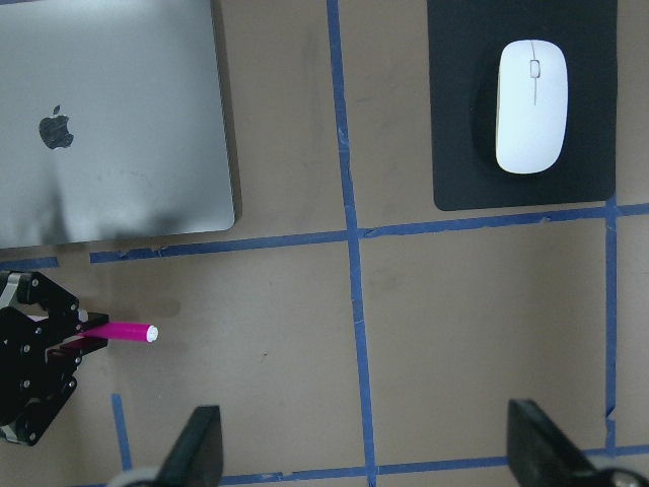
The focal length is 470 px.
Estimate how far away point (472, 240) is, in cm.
43.8
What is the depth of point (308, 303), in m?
0.450
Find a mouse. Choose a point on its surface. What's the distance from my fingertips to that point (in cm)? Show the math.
Where the fingertips would meet: pixel (361, 413), depth: about 16.0 cm
Mouse: pixel (532, 73), depth: about 39.3 cm
Ahead = object depth - fingertip depth = 39.3 - 16.0 = 23.3 cm
Right of the fingertips: about 16.0 cm
Down from the fingertips: about -20.0 cm
Distance = sqrt(ahead^2 + right^2 + down^2) = sqrt(23.3^2 + 16.0^2 + (-20.0)^2) = 34.6 cm
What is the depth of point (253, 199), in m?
0.436
